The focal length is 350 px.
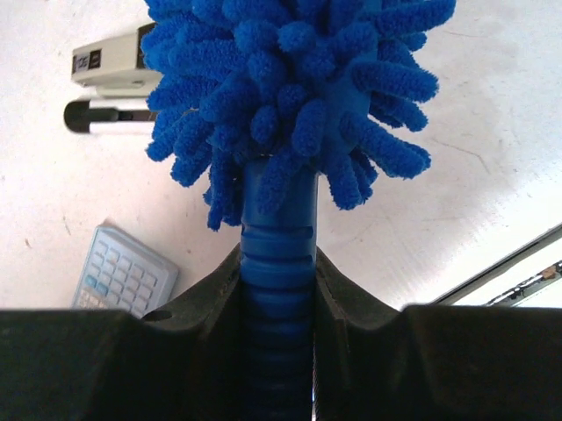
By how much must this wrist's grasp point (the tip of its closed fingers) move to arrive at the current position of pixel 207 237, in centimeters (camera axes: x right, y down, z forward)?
(-5.4, 0.2, 11.0)

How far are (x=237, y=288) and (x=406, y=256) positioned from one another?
144 millimetres

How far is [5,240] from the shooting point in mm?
339

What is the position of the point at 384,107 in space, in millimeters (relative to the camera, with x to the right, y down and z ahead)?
(32, -32, 106)

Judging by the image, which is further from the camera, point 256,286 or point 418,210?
point 418,210

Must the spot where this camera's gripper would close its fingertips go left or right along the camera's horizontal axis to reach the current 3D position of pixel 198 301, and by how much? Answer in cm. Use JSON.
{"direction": "left", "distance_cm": 1.9}

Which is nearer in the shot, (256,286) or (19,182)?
(256,286)

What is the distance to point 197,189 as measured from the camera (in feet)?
0.855

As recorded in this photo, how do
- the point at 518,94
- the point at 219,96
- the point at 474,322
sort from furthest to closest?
the point at 518,94 → the point at 219,96 → the point at 474,322

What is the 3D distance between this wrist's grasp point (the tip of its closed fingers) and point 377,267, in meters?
0.095

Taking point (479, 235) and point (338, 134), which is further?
point (479, 235)

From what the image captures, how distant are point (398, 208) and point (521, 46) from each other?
0.109 meters

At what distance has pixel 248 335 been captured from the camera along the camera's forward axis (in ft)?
0.357

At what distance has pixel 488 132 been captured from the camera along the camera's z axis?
19.3 centimetres

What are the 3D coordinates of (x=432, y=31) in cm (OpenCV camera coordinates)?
(8.9, -10.5, 20.0)

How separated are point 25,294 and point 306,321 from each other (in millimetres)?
343

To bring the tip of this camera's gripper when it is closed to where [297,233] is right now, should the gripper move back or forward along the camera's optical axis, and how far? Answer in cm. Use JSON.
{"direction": "back", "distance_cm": 4.1}

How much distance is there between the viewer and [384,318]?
0.072 m

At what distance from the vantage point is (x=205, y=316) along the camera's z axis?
0.243 ft

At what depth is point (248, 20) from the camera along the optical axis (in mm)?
91

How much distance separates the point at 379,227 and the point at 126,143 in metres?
0.210

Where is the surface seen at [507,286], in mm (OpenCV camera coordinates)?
(129, 43, 194)

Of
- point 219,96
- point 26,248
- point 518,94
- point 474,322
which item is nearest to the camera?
point 474,322

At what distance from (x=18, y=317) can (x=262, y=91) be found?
0.077 m

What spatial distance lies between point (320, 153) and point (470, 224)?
14.3cm

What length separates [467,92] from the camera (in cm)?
19.6

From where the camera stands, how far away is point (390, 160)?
0.295 ft
